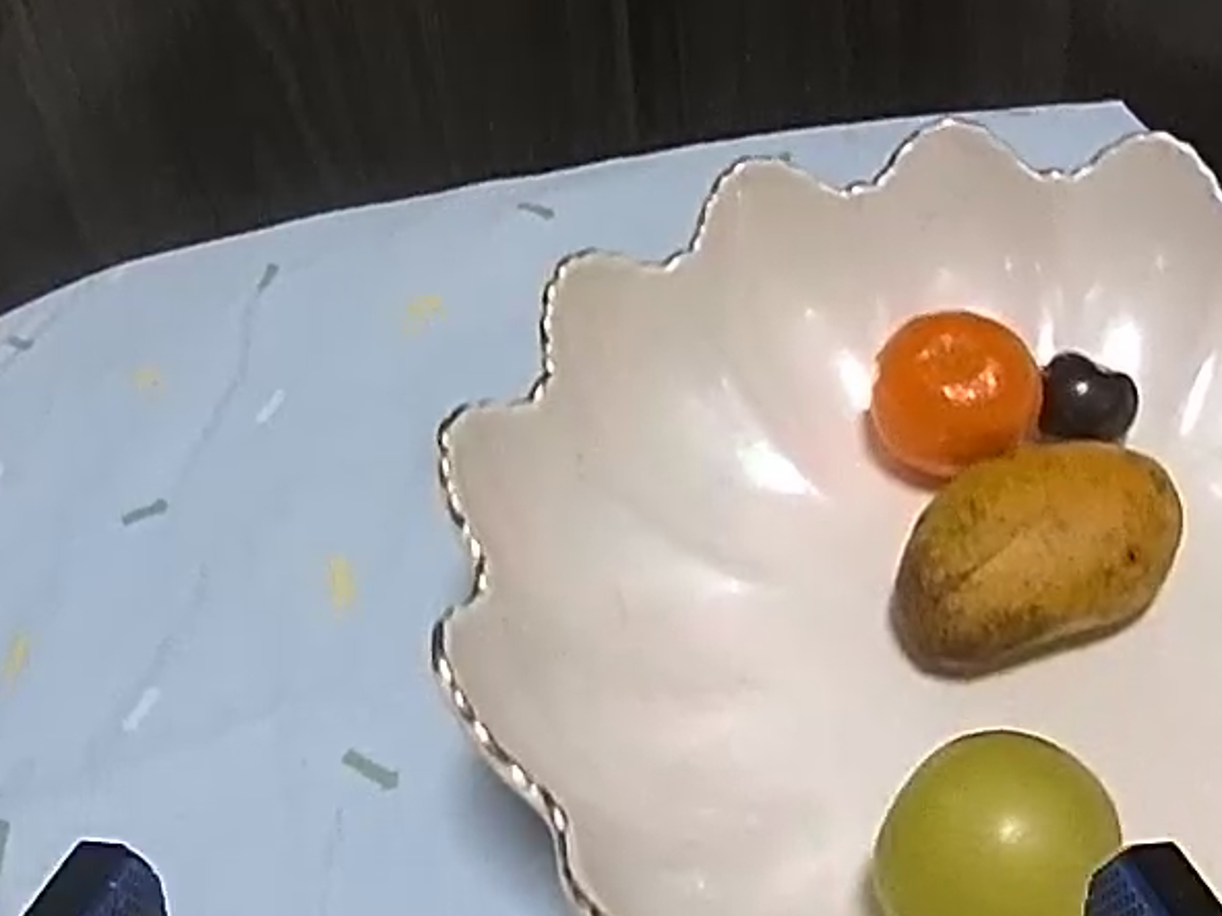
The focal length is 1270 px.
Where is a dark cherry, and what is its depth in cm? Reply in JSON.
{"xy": [1086, 400], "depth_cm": 32.3}
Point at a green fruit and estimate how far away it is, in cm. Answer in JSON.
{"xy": [997, 855], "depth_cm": 21.3}
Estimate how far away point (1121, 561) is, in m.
0.274
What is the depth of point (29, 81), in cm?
45.0
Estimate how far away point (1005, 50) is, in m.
0.525
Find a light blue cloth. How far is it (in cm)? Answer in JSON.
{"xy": [63, 596], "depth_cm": 33.5}
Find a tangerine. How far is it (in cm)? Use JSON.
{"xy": [956, 393], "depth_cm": 31.3}
